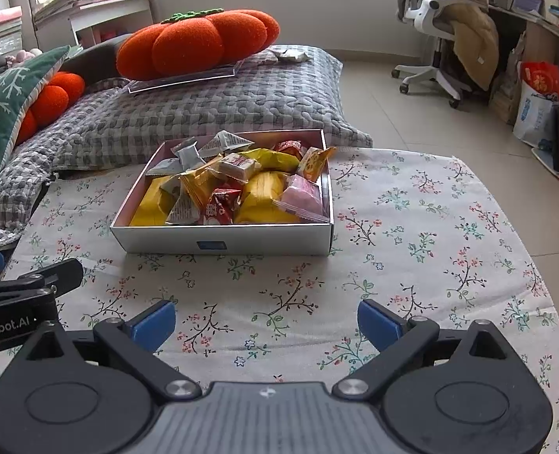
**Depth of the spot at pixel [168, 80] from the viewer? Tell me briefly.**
About 0.51 metres.

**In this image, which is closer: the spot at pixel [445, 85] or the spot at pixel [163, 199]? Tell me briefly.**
That would be the spot at pixel [163, 199].

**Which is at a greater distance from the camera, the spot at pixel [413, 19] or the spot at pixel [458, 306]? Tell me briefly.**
The spot at pixel [413, 19] is further away.

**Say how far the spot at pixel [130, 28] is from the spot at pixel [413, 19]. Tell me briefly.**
It's about 1.90 metres.

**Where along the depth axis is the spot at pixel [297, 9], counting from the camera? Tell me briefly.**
It's 1.68 metres away.

